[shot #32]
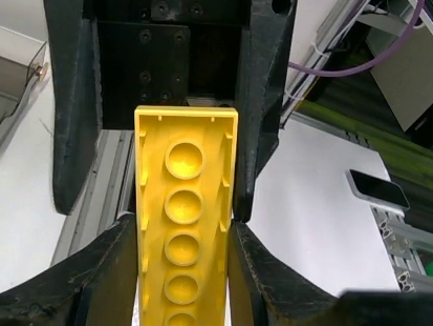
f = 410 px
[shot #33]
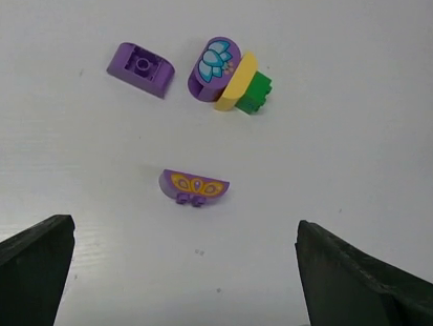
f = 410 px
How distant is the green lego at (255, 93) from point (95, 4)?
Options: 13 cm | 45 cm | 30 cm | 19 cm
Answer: 19 cm
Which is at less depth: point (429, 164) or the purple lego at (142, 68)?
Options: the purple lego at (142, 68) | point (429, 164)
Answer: the purple lego at (142, 68)
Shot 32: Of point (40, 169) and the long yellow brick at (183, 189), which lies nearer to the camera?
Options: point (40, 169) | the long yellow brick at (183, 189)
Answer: the long yellow brick at (183, 189)
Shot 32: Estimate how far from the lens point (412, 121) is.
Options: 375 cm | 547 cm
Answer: 375 cm
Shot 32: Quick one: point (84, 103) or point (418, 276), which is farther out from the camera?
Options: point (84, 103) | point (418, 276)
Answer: point (418, 276)
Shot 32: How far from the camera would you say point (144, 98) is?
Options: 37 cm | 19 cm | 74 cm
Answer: 19 cm
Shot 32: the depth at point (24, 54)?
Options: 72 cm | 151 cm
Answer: 72 cm
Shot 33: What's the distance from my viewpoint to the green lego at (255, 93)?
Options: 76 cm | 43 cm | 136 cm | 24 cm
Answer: 43 cm
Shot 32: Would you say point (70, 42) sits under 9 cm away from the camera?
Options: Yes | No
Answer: No
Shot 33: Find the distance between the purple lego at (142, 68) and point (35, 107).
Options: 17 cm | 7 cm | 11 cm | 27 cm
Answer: 11 cm
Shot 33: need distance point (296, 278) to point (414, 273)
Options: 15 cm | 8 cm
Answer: 15 cm
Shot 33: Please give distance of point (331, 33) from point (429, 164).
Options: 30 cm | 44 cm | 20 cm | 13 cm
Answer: 20 cm
